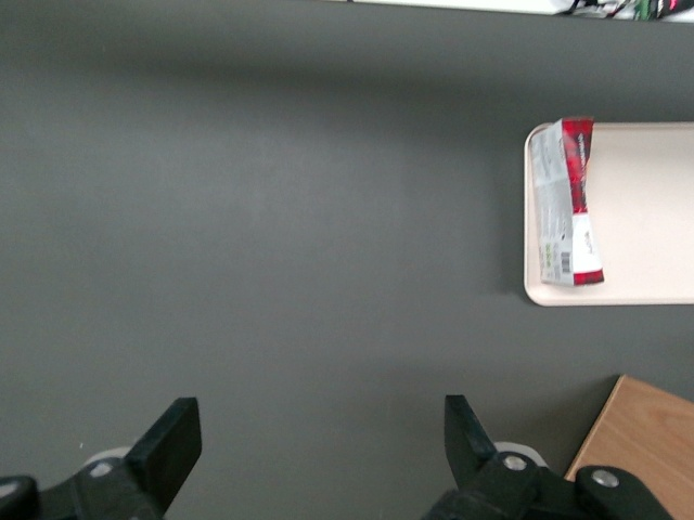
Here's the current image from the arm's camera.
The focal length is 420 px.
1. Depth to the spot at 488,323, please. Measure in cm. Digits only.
63.1
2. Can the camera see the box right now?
Yes.
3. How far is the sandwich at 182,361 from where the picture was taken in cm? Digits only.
Can't see any sandwich.
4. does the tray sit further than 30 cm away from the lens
Yes.
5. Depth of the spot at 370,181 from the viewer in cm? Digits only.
62.2
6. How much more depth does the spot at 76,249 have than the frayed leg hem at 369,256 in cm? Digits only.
Not in frame.
